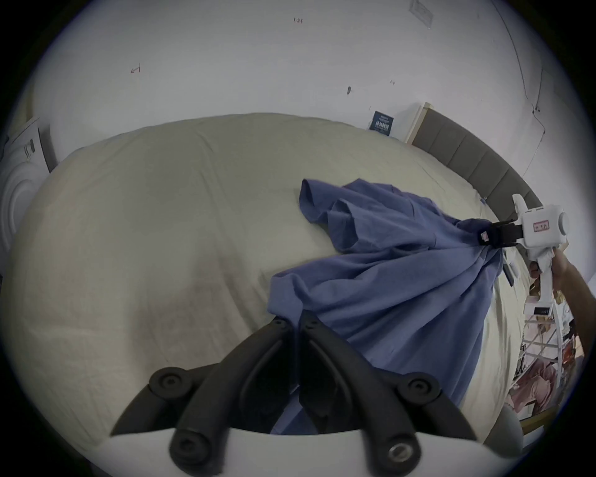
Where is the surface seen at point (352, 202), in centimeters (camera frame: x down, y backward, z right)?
(-4.9, -22.7, 7.3)

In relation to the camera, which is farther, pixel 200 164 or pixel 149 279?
pixel 200 164

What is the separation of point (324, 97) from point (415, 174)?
1.878 ft

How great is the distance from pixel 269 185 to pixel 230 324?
7.87 inches

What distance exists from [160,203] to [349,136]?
620mm

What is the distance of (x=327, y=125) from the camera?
610mm

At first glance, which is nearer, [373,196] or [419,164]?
[373,196]

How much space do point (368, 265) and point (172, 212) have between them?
23.9 centimetres

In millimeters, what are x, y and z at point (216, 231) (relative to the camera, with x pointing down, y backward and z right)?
(-9, -186, -93)

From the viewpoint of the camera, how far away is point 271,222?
21.1 centimetres

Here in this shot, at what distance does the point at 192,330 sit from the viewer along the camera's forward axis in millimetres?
118

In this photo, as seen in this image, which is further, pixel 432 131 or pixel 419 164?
pixel 432 131

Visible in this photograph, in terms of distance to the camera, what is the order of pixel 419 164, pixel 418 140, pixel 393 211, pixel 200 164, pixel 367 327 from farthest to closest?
1. pixel 418 140
2. pixel 419 164
3. pixel 200 164
4. pixel 393 211
5. pixel 367 327

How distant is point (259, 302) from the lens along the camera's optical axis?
14.9 centimetres

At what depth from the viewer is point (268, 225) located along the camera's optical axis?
0.207 m

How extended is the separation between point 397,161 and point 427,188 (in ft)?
0.507

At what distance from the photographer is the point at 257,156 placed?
1.035ft

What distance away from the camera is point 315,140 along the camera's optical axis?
0.444m

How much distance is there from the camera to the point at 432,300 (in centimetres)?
12.7

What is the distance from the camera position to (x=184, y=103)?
478 mm

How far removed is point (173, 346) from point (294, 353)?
0.106 metres

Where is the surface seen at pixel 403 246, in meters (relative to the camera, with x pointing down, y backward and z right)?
(0.009, -0.181, 0.122)

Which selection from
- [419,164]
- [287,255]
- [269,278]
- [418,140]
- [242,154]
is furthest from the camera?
[418,140]
